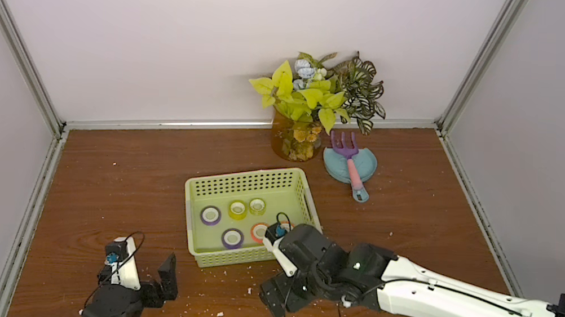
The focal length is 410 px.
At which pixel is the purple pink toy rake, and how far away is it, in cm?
(350, 150), 116.6 cm
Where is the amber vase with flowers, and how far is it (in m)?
(305, 96), 0.931 m
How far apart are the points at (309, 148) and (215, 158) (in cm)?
26.4
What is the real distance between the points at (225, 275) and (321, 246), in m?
0.378
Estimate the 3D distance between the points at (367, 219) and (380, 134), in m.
0.322
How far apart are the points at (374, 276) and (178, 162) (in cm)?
70.4
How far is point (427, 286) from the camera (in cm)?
50.9
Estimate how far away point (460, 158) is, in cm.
120.8
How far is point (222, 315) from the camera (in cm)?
87.2
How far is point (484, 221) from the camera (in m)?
1.073
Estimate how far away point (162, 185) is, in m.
1.106
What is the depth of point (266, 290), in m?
0.711
